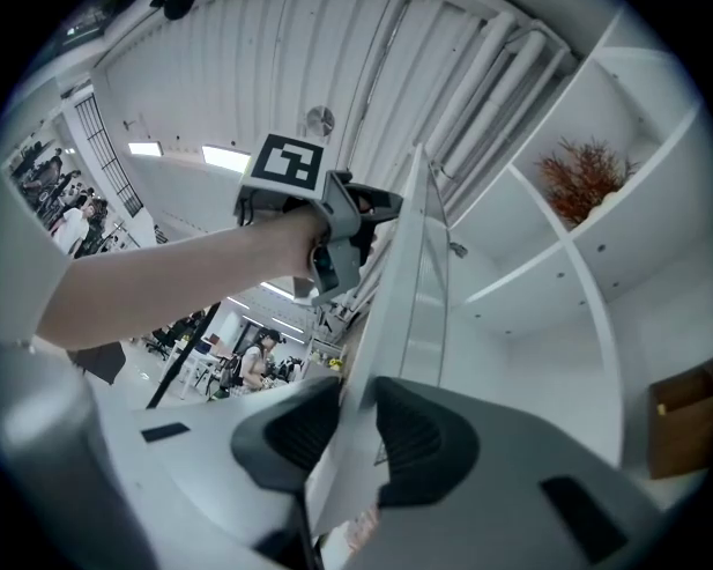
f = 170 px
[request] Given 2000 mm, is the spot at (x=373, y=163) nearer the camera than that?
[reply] yes
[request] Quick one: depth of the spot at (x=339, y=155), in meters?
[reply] approx. 1.335 m
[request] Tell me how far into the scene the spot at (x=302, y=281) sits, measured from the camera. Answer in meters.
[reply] approx. 0.189 m
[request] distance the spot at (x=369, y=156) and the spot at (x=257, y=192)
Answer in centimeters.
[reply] approx. 153.4 cm
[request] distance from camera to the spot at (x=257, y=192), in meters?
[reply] approx. 0.126 m
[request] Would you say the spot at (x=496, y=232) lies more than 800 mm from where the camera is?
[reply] no
